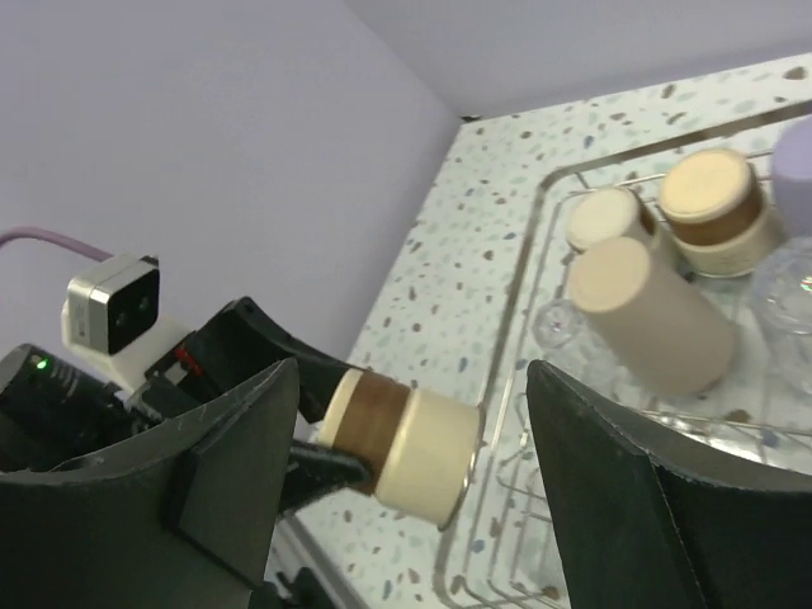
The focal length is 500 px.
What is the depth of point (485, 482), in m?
0.53
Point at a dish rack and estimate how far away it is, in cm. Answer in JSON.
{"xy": [497, 552], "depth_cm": 48.7}
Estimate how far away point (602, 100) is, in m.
0.65
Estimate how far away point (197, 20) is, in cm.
65.1
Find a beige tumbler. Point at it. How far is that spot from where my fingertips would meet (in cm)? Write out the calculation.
Where the fingertips would meet: at (411, 372), depth ≈ 14.9 cm
Beige tumbler: at (673, 339), depth ≈ 34.9 cm
Forward = object depth - fingertip depth = 34.9 - 14.9 = 20.0 cm
Right of the fingertips ≈ 18.2 cm
Down from the fingertips ≈ 0.1 cm
Straight-line distance = √(forward² + right² + down²) = √(20.0² + 18.2² + 0.1²) = 27.0 cm
